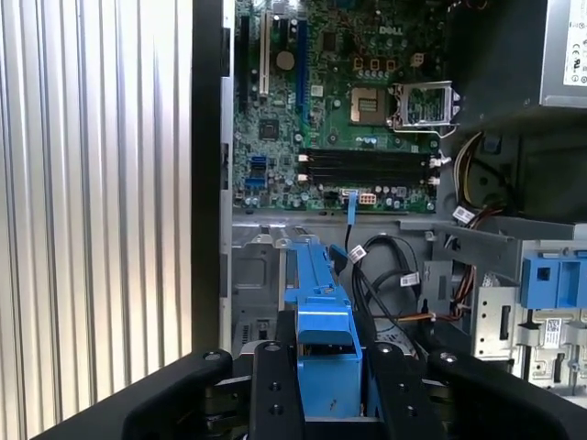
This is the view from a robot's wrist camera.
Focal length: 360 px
> Please tell me the depth of the spot at (406,273) as seen from the camera.
approx. 42.2 cm
> what depth is the disk located at (316,293) at
approx. 15.6 cm
> Depth to the spot at (544,258), please.
approx. 27.9 cm
> Please report the distance between the lens and the spot at (315,144).
approx. 40.7 cm
> how far away is the spot at (526,183) from the camera in this shot
approx. 43.7 cm
